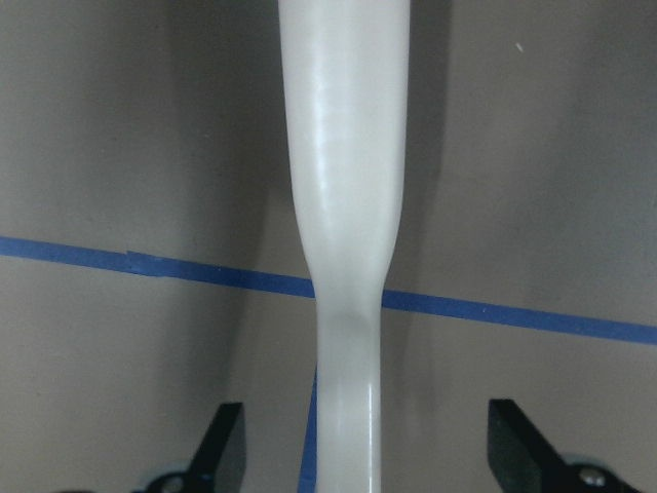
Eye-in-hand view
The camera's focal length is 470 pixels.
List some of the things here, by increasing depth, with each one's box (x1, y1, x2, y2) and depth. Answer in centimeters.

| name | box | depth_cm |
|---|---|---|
| white plastic bottle | [278, 0, 410, 493] | 13.7 |
| blue tape | [0, 236, 657, 345] | 22.5 |
| blue tape | [298, 373, 317, 493] | 26.8 |

